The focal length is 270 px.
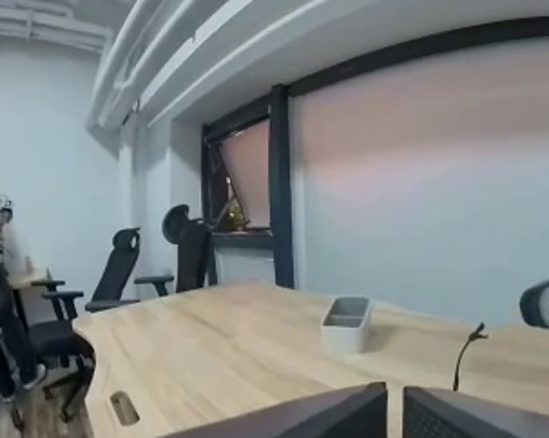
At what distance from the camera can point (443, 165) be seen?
3.211 ft

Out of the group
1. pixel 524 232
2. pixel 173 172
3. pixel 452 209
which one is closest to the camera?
pixel 524 232

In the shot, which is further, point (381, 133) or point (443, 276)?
point (381, 133)

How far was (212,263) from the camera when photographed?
96.76 inches

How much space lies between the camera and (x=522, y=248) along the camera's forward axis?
715 millimetres

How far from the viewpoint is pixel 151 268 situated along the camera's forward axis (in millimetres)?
2827

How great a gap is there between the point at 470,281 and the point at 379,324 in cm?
56.0

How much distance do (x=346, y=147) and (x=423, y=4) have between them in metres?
0.745

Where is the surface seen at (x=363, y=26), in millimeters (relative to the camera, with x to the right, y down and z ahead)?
(297, -818, 1009)

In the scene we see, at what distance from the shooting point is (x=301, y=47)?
1.247 meters

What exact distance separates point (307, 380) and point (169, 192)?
6.841 ft

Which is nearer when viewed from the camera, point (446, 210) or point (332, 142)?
point (446, 210)

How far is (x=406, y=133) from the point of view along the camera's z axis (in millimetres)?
1112

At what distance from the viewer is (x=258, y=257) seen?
2.004 m

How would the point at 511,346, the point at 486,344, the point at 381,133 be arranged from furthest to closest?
1. the point at 381,133
2. the point at 486,344
3. the point at 511,346

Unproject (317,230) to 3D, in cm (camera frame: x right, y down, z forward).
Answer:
(23.7, 6.4, 154.6)

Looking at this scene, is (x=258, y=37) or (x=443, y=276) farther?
(x=258, y=37)

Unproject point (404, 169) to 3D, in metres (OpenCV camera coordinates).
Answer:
(0.557, -0.237, 1.118)

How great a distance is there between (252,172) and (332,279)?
1.047 m

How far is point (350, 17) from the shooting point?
965 mm

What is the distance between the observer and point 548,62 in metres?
0.623

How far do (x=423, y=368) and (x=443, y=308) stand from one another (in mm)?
730

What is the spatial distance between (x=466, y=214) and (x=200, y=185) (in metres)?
2.066
